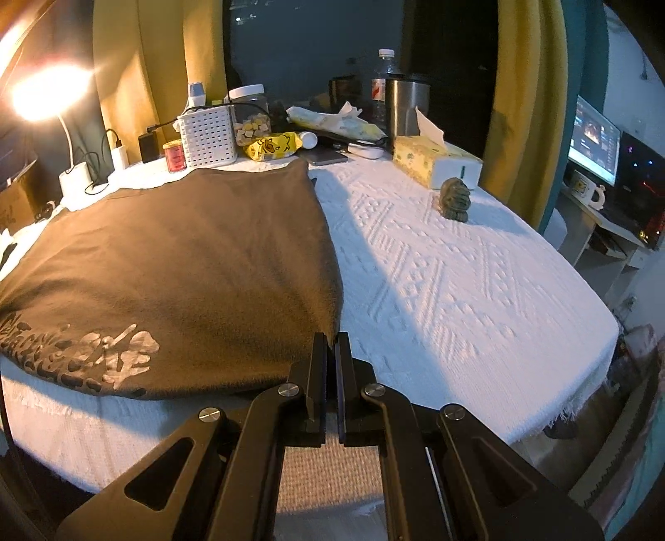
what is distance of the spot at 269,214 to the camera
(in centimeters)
It's about 23.8 centimeters away.
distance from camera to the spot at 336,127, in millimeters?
It's about 412 millimeters away.
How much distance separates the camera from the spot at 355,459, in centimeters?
About 9.6 centimeters from the camera.
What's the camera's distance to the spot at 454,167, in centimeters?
Depth: 30.2 centimeters.
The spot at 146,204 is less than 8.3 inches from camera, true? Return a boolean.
False
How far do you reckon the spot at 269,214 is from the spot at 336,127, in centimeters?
roughly 27.9 centimeters
